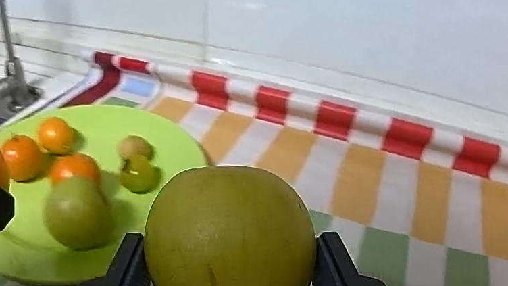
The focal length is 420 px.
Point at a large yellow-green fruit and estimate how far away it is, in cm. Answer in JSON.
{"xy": [230, 236], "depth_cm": 9.8}
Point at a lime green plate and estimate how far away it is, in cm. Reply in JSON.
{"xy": [23, 251], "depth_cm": 25.5}
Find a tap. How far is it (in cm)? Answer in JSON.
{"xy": [13, 84], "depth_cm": 45.6}
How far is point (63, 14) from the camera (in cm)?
50.8
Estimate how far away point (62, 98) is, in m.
0.468
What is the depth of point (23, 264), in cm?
24.1
